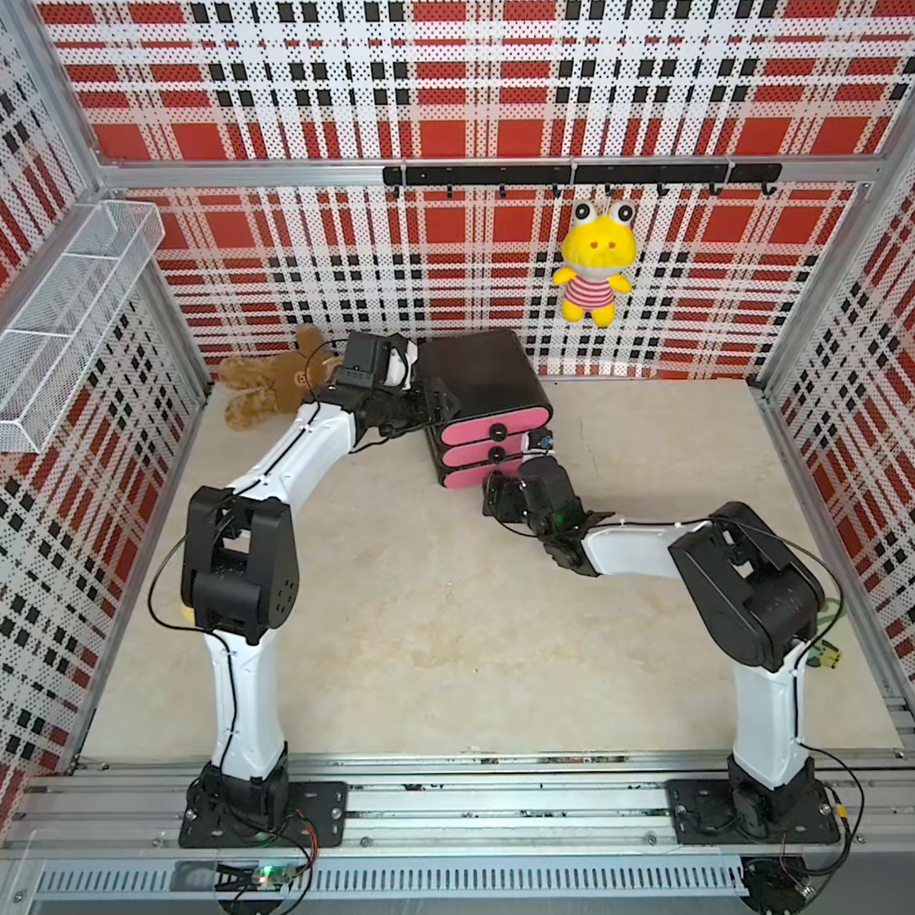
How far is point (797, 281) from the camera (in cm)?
109.6
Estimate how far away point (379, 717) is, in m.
0.84
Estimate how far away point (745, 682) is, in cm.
58.3
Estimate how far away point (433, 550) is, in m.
1.00
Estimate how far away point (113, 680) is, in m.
0.88
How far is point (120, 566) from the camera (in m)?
0.98
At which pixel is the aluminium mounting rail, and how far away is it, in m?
(511, 807), 0.764 m
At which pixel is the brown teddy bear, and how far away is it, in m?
(264, 387), 1.148 m
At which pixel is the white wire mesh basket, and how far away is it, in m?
(67, 311), 0.803 m
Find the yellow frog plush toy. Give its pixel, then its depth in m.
(597, 244), 0.937 m
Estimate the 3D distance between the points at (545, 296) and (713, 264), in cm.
30.3
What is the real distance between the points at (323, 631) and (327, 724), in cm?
12.9
